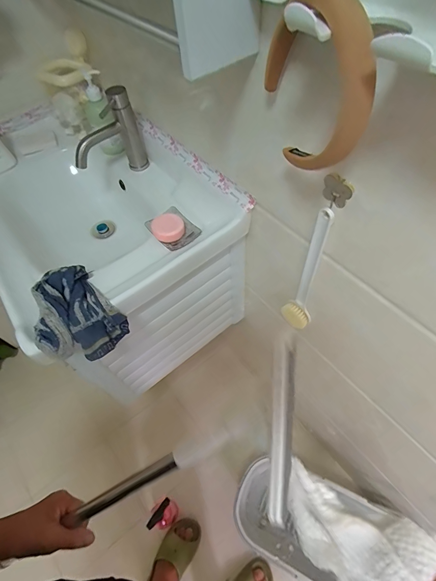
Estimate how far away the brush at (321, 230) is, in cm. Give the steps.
Edge pixels: (320, 209), (293, 329)
Real span across the view ≈ 22.8 cm
Span in pixels = √((320 - 293)² + (329 - 209)²) = 123 px
Focal length ≈ 310 px
Depth = focal length · real span / span in pixels = 310 · 22.8 / 123 = 57.5 cm
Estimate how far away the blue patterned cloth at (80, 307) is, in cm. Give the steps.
Edge pixels: (34, 327), (129, 328)
Real span across the view ≈ 16.7 cm
Span in pixels = √((129 - 34)² + (328 - 327)²) = 95 px
Depth = focal length · real span / span in pixels = 310 · 16.7 / 95 = 54.5 cm
